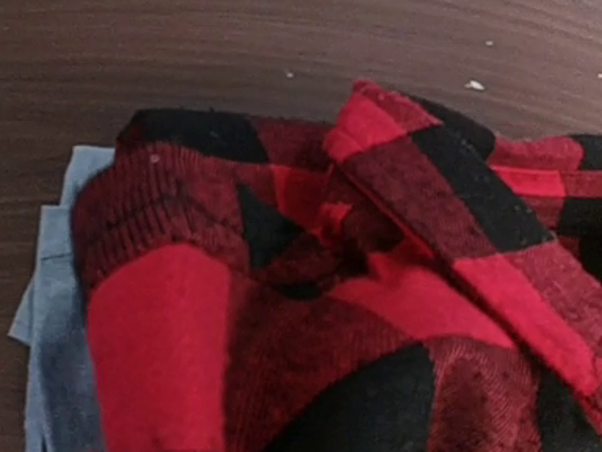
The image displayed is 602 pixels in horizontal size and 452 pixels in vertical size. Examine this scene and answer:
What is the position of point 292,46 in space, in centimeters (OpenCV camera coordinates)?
(-0.5, -11.0, 31.1)

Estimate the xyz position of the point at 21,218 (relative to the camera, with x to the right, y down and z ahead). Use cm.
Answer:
(-14.0, -0.6, 23.9)

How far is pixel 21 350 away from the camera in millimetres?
217

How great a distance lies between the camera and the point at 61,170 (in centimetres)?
25.3

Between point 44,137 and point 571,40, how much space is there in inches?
15.57

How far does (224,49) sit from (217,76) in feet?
0.069

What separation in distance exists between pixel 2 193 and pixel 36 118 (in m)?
0.046

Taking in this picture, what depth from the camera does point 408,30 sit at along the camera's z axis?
0.338 m

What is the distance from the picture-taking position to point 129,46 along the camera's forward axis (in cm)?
28.8

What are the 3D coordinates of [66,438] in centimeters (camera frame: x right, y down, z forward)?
(-9.2, 8.1, 18.1)

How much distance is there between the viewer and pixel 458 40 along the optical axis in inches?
13.65

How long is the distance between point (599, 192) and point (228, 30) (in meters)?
0.226

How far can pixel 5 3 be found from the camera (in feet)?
0.928

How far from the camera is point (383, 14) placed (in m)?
0.338

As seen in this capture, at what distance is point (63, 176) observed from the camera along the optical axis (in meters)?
0.252

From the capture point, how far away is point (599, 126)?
13.87 inches
